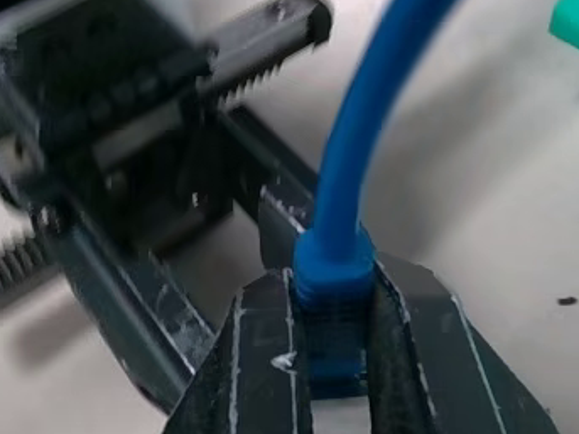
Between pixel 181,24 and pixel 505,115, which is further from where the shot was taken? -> pixel 505,115
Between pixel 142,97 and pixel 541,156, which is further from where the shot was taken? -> pixel 541,156
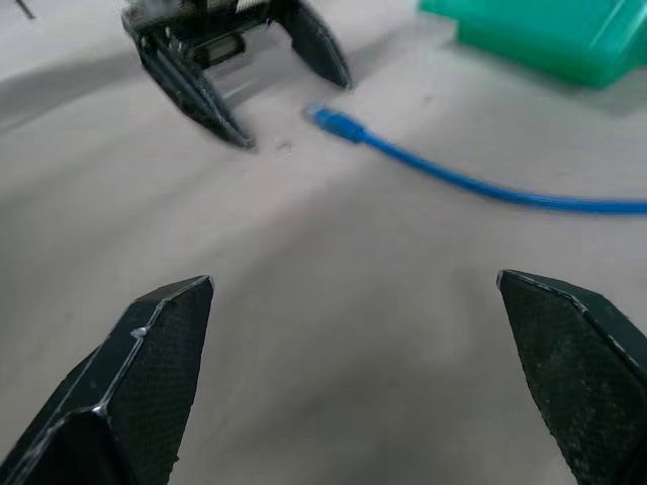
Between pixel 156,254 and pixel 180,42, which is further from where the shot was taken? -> pixel 180,42
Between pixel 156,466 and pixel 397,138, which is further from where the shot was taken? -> pixel 397,138
